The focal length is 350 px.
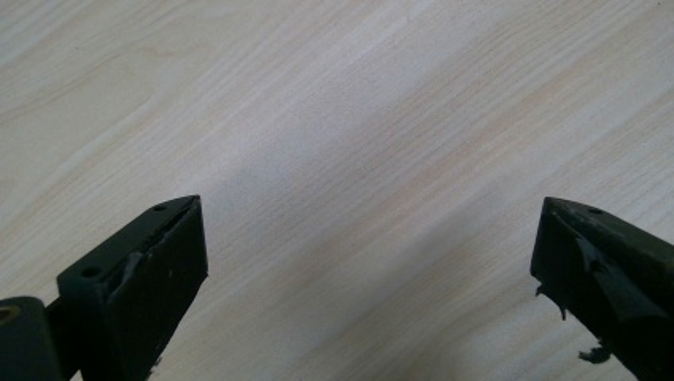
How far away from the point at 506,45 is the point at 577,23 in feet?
0.09

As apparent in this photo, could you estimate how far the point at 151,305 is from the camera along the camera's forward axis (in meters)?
0.07

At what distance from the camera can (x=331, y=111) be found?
0.14 metres

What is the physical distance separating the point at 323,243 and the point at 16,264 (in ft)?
0.44

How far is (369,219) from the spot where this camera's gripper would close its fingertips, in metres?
0.02

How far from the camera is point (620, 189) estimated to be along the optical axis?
12.4 cm

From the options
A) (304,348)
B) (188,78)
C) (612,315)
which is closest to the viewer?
(612,315)

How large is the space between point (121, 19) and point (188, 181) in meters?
0.09

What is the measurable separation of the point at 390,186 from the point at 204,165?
0.254 feet

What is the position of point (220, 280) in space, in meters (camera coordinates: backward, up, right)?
(-0.136, -0.035, -0.046)

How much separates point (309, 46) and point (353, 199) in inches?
2.70

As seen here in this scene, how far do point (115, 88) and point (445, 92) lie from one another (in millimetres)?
145

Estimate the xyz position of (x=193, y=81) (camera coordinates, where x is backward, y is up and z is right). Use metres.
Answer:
(-0.151, 0.048, -0.063)

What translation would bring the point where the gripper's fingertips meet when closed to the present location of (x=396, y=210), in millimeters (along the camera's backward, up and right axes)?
(-19, 0, 13)

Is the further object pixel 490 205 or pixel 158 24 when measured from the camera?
pixel 158 24

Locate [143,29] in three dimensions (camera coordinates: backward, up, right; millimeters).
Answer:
(-158, 75, -89)

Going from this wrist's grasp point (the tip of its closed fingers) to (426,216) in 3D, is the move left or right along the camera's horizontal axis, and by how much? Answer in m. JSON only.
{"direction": "right", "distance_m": 0.024}

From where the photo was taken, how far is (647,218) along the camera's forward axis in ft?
0.40

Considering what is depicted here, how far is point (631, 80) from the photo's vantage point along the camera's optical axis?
0.425 ft

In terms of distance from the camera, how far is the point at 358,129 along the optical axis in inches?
5.47

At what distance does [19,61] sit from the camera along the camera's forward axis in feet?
0.54

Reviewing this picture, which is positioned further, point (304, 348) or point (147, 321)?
point (304, 348)

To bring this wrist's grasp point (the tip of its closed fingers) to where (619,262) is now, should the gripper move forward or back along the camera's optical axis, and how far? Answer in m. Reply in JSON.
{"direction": "back", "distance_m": 0.049}

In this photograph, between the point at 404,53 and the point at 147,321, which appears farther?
the point at 404,53

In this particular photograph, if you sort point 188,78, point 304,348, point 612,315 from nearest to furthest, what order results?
point 612,315
point 304,348
point 188,78

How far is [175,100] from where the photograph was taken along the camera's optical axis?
150mm

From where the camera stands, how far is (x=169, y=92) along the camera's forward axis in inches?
5.96
